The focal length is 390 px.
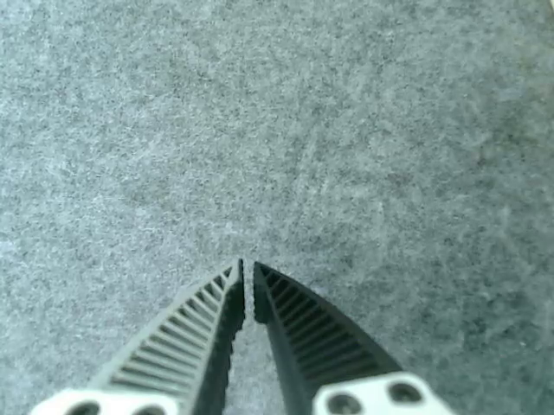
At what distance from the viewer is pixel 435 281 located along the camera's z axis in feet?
0.495

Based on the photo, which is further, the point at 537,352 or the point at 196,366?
the point at 537,352

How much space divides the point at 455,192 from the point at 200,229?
105 millimetres

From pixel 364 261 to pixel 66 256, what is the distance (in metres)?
0.128

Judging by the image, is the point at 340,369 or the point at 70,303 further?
the point at 70,303

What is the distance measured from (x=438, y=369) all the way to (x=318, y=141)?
100mm

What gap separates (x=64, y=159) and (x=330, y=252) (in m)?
0.127

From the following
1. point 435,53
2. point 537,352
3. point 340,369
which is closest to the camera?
point 340,369

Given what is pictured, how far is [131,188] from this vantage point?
173mm

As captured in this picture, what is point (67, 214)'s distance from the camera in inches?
6.86

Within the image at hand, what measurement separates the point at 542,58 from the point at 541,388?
5.09 inches

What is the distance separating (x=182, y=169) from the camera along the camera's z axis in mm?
171

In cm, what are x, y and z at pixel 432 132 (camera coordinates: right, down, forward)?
(6.4, -3.1, 16.0)

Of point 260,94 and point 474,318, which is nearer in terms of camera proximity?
point 474,318

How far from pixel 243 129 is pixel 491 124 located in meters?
0.101

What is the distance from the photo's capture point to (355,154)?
16.2 centimetres

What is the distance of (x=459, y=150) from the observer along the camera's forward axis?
0.518 feet

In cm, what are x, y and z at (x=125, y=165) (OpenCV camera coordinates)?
(-6.7, -1.9, 17.5)

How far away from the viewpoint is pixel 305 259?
0.519 feet

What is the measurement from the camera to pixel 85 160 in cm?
17.8

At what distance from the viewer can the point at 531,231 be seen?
0.150 m

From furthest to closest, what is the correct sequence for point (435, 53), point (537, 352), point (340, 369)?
point (435, 53) → point (537, 352) → point (340, 369)

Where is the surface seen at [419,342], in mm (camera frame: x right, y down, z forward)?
(54, 51, 148)
